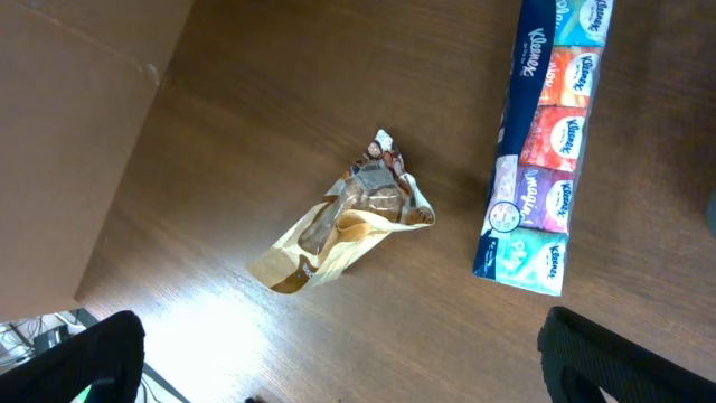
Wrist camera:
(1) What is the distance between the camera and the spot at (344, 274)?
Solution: I'd estimate 42.7 cm.
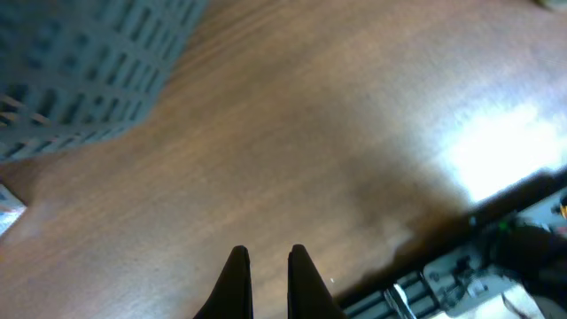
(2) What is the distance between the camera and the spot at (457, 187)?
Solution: I'd estimate 32.9 cm.
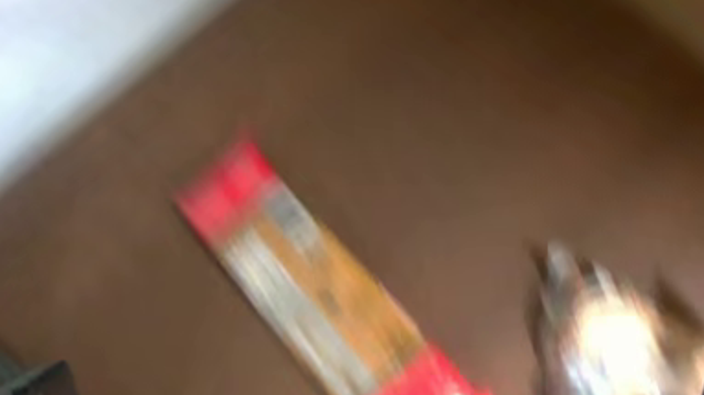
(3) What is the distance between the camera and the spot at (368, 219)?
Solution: I'd estimate 52.1 cm.
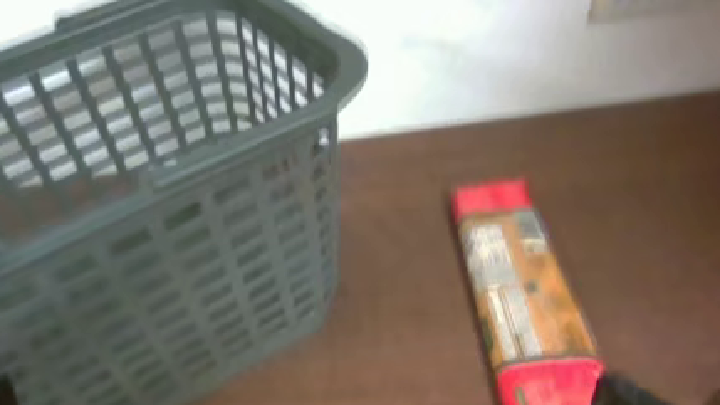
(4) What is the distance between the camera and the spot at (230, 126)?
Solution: I'd estimate 62.4 cm.
